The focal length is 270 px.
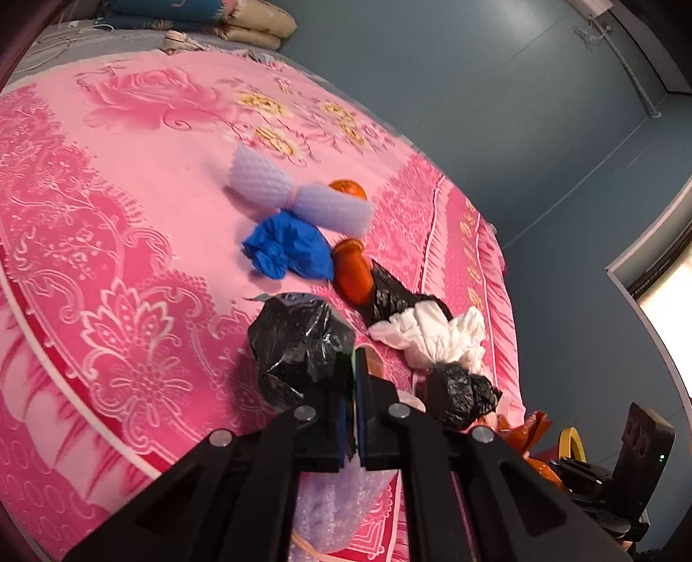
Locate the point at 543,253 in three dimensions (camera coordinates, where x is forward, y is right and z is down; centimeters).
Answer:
(117.7, 108.0, -16.5)

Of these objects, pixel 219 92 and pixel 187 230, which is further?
pixel 219 92

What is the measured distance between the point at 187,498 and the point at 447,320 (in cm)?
24.9

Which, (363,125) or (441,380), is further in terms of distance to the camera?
(363,125)

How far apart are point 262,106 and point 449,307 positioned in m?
0.516

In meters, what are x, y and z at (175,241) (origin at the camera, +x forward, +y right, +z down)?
(0.175, -0.130, -0.031)

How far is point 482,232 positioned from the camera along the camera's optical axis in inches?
31.83

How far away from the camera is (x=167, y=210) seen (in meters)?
0.185

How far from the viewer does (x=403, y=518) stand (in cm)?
13.7

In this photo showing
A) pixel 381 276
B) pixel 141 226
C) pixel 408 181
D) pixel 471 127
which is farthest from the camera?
pixel 471 127

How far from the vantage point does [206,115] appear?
31.2 cm

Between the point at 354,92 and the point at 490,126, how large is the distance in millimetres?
874

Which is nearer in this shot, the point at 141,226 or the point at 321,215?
the point at 141,226

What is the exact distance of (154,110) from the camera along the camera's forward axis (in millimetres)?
243

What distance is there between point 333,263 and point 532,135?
1.732 m

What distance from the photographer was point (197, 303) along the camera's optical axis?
0.527ft

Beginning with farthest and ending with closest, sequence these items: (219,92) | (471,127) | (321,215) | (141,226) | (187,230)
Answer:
(471,127), (219,92), (321,215), (187,230), (141,226)

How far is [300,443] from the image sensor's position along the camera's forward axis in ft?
0.226

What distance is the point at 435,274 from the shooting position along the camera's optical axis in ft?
1.412

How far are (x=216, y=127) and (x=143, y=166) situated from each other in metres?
0.162

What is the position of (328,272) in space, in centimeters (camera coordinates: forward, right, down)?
(24.3, -1.6, -0.8)

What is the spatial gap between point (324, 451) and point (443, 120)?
1764 millimetres

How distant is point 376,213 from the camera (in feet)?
1.402
